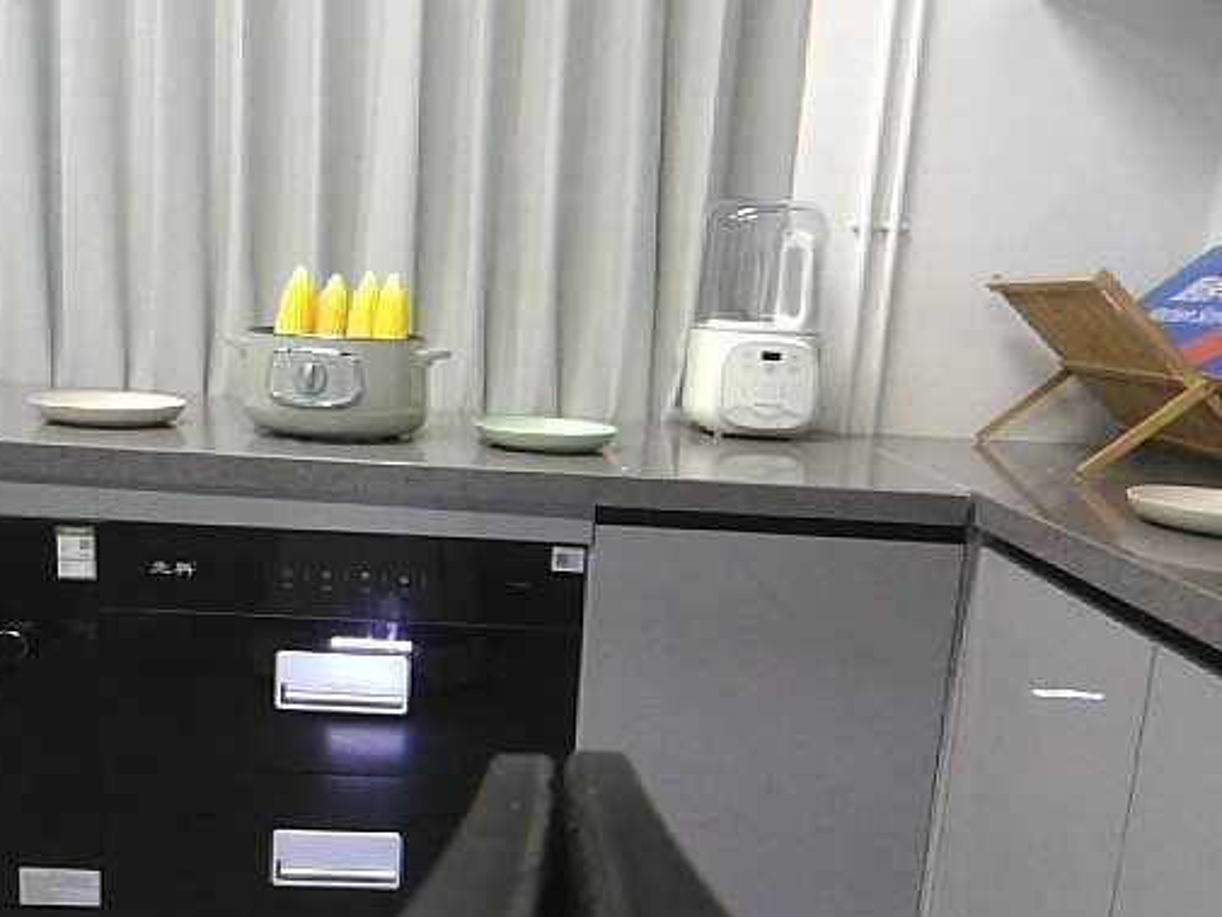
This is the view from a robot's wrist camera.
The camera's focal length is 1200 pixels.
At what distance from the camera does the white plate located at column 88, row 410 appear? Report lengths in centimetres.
Depth: 155.4 cm.

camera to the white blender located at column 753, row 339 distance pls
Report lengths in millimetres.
1836 mm.

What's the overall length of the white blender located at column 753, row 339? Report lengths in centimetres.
That's around 36.0 cm.

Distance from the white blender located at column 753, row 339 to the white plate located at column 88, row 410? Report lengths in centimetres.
My estimate is 95.7 cm.

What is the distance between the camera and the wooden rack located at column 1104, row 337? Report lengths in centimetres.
About 173.0 cm from the camera.

